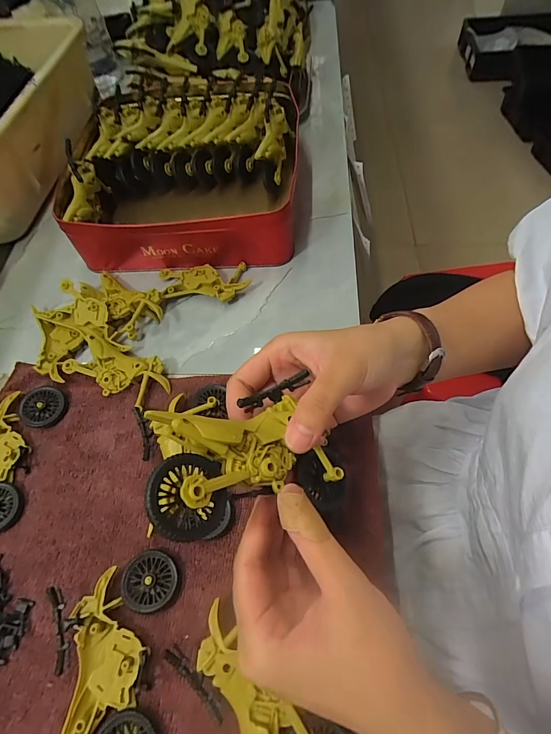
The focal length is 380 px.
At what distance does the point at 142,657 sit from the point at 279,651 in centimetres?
12.7

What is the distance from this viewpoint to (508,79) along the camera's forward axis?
6.051 ft

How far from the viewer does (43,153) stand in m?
0.461

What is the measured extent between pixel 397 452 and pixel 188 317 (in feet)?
0.820

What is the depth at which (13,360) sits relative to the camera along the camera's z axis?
36.9 cm

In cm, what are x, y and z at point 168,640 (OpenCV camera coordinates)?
(-7.0, 17.8, 24.9)

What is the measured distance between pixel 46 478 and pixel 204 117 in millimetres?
416

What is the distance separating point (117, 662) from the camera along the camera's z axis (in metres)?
0.238

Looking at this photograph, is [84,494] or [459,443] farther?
[459,443]

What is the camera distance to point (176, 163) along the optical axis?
44.2 centimetres

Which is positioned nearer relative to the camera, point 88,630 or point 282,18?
point 88,630

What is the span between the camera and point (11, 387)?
1.138 feet

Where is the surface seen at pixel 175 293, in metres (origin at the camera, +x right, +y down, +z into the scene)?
(-0.101, -0.074, 0.385)

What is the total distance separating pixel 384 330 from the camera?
0.243 m

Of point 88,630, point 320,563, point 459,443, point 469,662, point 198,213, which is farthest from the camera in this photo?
point 198,213

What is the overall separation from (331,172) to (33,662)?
0.545 m

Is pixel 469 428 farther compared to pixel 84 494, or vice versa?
pixel 469 428

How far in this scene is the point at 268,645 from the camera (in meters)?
0.164

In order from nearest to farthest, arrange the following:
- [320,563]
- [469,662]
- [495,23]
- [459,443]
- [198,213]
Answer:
[320,563] < [469,662] < [459,443] < [198,213] < [495,23]

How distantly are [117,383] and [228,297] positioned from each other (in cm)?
13.2

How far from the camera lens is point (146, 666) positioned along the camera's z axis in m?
0.237

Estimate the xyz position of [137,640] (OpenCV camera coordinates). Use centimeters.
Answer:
(-8.8, 17.5, 24.5)

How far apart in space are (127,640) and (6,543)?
0.391ft
